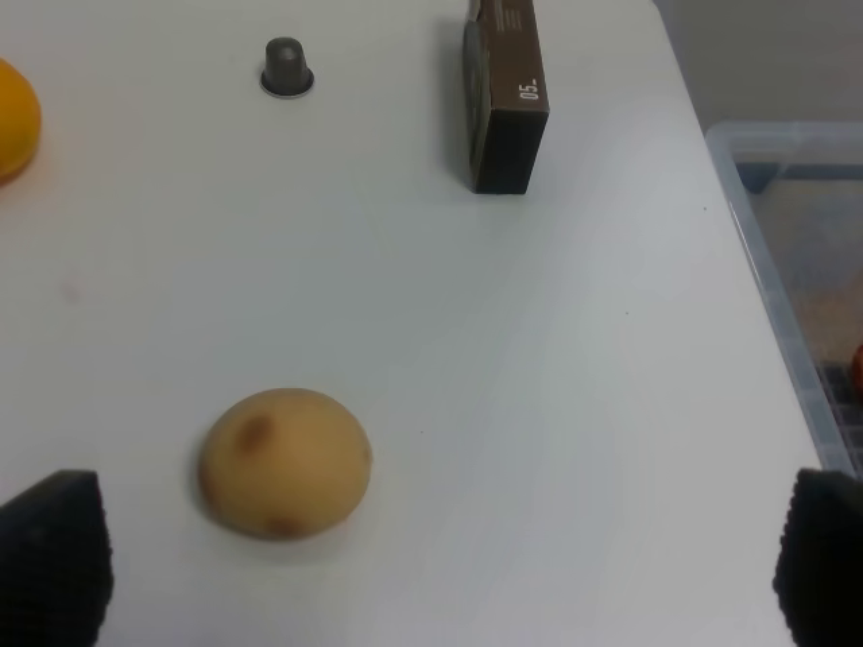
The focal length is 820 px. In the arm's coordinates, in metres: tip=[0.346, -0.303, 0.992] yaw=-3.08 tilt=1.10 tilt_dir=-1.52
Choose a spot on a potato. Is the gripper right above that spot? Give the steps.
Potato: at (285, 463)
Where the gripper would land: below the picture
Offset right in the picture ~ -0.052 m
Offset up in the picture ~ 0.123 m
Picture right, in the arm's axes = (cos(yaw), sin(yaw)) = (cos(-3.08), sin(-3.08)) = (-0.998, -0.062)
Picture up, in the arm's axes = (-sin(yaw), cos(yaw)) = (0.062, -0.998)
Move = offset right * picture right + offset up * picture up = -0.052 * (-0.998, -0.062) + 0.123 * (0.062, -0.998) = (0.060, -0.120) m
Target = tip + move = (0.346, -0.303) + (0.060, -0.120) = (0.406, -0.423) m
Length of the move = sqrt(0.060**2 + (-0.120)**2) = 0.134 m
Lined up (within 0.02 m)? 0.134 >= 0.02, so no
